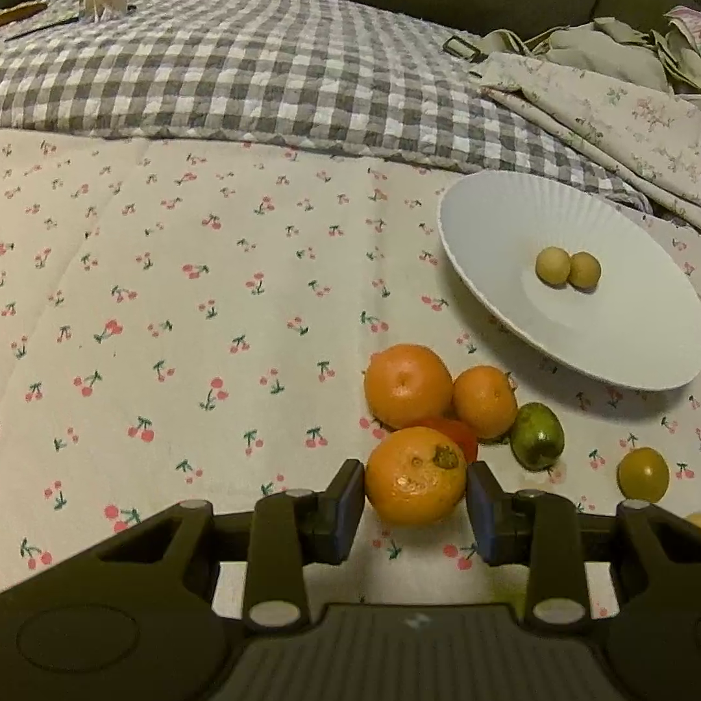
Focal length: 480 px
[request] Which way do you tap the yellow-green fruit seen at (642, 474), left or right in this view, to open the gap between it and the bumpy stemmed orange mandarin seen at (417, 474)?
[reply] Right
[request] Which side of the image centre is crowded by the white fluted plate seen at (488, 226), left or right?
[reply] Right
[request] If a background remover erased everything farther away than the nearer of the green fruit seen at (536, 444) and the bumpy stemmed orange mandarin seen at (417, 474), would the green fruit seen at (536, 444) be erased?
[reply] Yes
[request] If someone who confuses left with right were asked to point at the object on the left here, which would they point at, the green fruit seen at (536, 444) or the bumpy stemmed orange mandarin seen at (417, 474)?
[reply] The green fruit
[request] In a left-right mirrored copy of this photo, which side shows the yellow-green fruit seen at (642, 474), right or left?
[reply] Left
